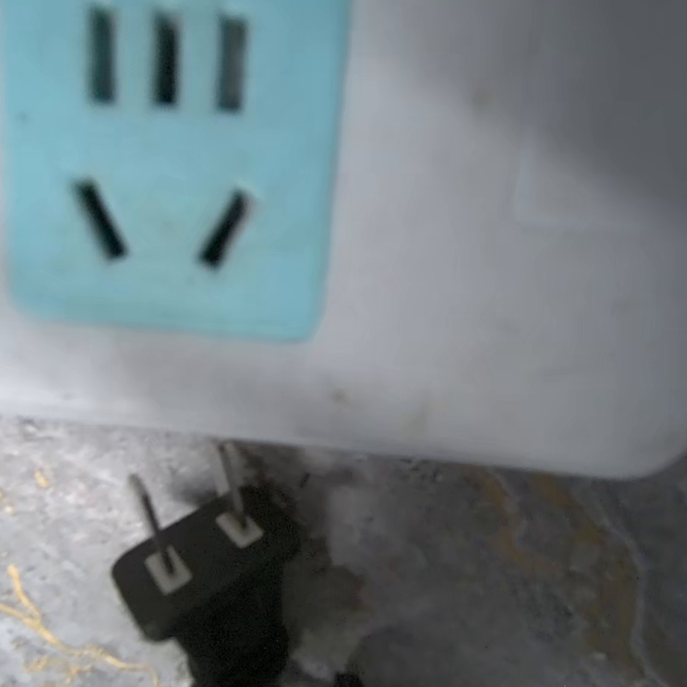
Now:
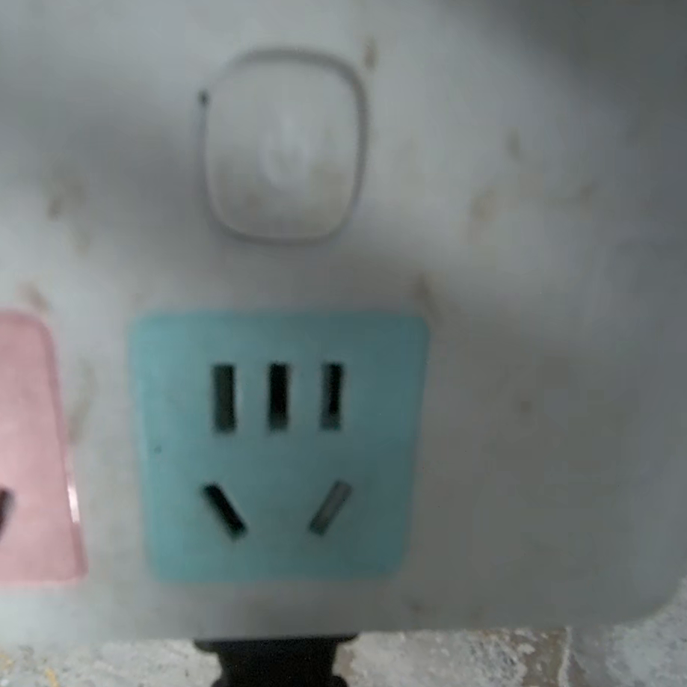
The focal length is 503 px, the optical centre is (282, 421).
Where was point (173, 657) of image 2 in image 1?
hidden
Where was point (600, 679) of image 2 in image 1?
out of view
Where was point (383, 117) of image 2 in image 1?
out of view
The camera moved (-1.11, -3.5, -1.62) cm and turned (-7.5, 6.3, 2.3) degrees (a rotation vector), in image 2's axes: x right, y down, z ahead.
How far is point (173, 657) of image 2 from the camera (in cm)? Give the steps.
In image 1: hidden, so can't triangulate
Depth by eye ≈ 11.2 cm
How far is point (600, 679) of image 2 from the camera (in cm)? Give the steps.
In image 1: out of view, so can't triangulate
Depth by eye ≈ 12.4 cm
